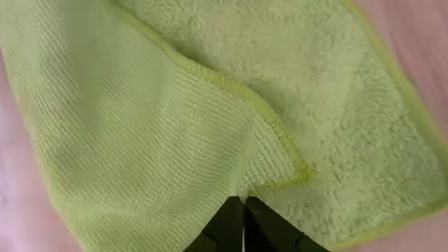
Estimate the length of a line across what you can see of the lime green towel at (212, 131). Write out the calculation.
Physical size ≈ 20.1 cm
Edge pixels: (29, 131), (434, 131)
Size in the image = 434 − 29 = 405 px
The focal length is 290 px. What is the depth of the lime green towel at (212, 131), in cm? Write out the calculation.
Distance = focal length × physical size ÷ size in the image = 290 × 20.1 ÷ 405 = 14.4 cm
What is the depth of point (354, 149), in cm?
11.8
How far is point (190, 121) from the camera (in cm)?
14.0
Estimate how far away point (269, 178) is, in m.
0.123
